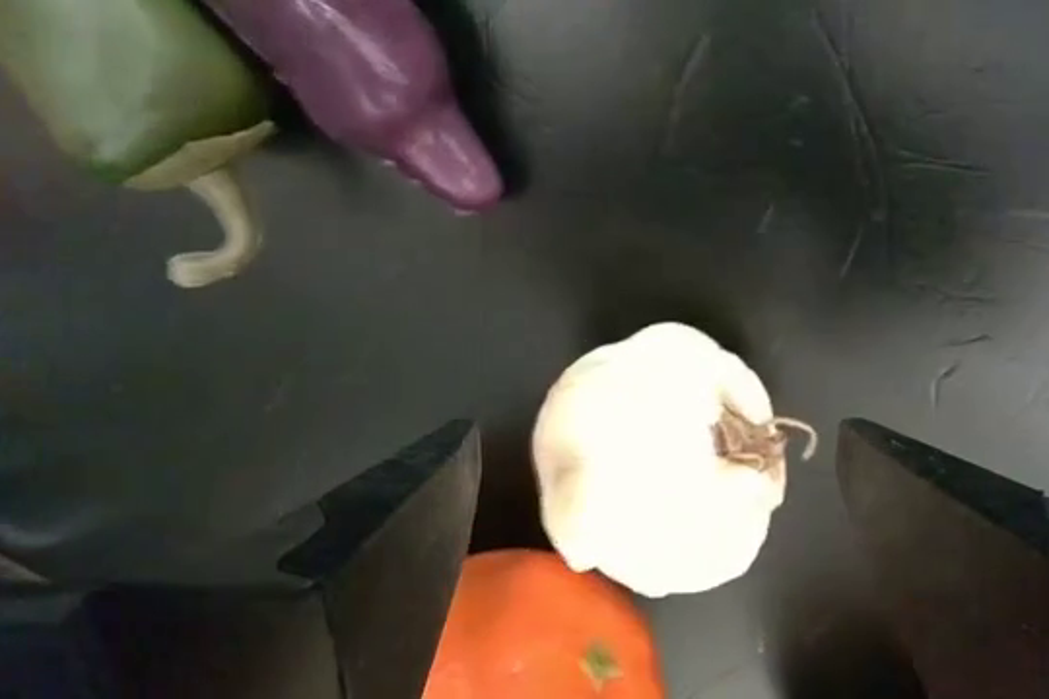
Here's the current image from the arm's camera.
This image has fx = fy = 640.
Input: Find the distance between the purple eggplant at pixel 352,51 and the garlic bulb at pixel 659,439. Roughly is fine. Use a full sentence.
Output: The direct distance between the purple eggplant at pixel 352,51 and the garlic bulb at pixel 659,439 works out to 8 cm.
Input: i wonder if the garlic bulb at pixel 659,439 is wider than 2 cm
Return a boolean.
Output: true
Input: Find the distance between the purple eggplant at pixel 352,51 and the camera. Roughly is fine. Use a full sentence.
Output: The camera sees the purple eggplant at pixel 352,51 at a depth of 10 cm.
